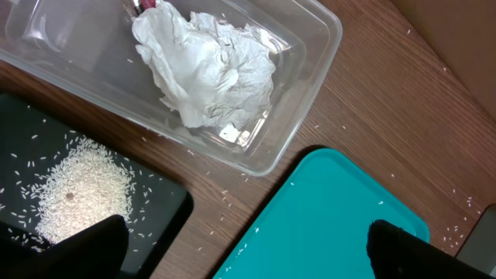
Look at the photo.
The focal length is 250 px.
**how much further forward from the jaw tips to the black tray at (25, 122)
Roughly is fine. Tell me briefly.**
About 20 cm along the axis.

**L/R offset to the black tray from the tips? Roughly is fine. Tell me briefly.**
It comes to 27 cm to the left.

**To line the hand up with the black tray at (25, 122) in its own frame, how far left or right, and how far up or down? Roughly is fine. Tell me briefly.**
Go 27 cm to the left and 4 cm down.

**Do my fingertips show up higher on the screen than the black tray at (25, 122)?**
No.

